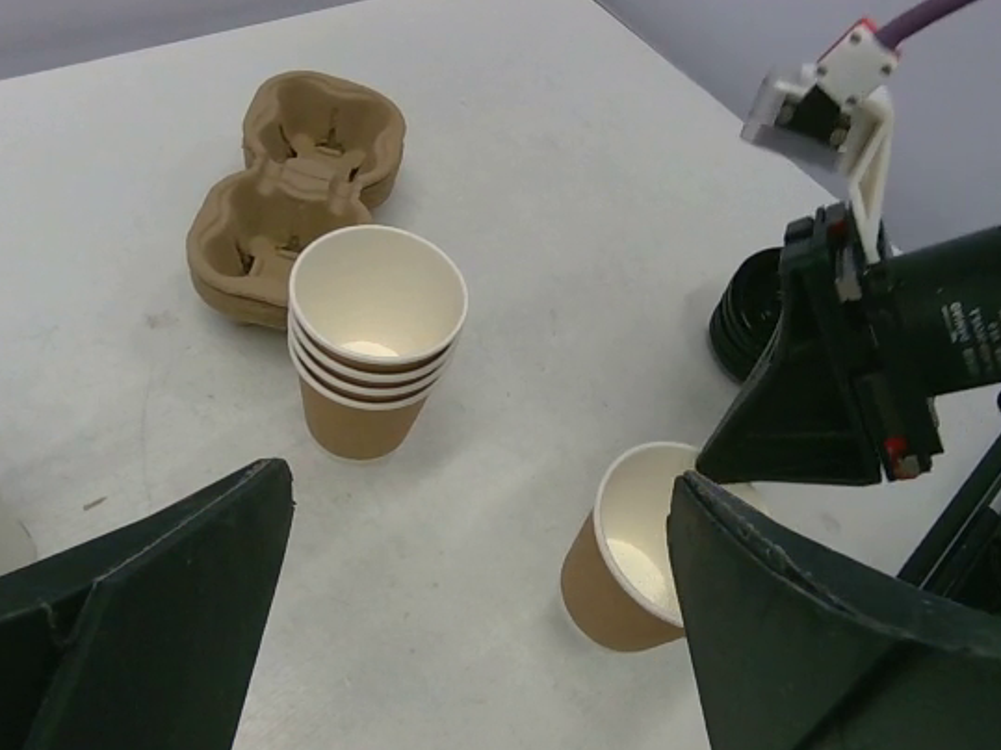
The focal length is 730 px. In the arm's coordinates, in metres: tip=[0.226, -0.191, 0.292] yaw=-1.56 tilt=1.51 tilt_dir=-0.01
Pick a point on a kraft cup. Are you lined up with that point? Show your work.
Kraft cup: at (379, 297)
Where the gripper would land if lowered straight down: (356, 736)
Gap right in the picture ~ -0.021 m (measured parallel to the ground, though from here the point appears right of the landing spot)
Gap up in the picture ~ 0.208 m
Picture right, in the arm's axes = (cos(yaw), sin(yaw)) = (cos(-1.56), sin(-1.56)) = (0.011, -1.000)
Picture up, in the arm's axes = (-sin(yaw), cos(yaw)) = (1.000, 0.011)
Move = gap right * picture right + gap up * picture up = -0.021 * (0.011, -1.000) + 0.208 * (1.000, 0.011) = (0.208, 0.023) m
New position = tip + move = (0.226, -0.191) + (0.208, 0.023) = (0.434, -0.168) m
Distance to move = sqrt(0.208**2 + 0.023**2) = 0.209 m
Lined up (within 0.02 m)? 0.209 >= 0.02, so no
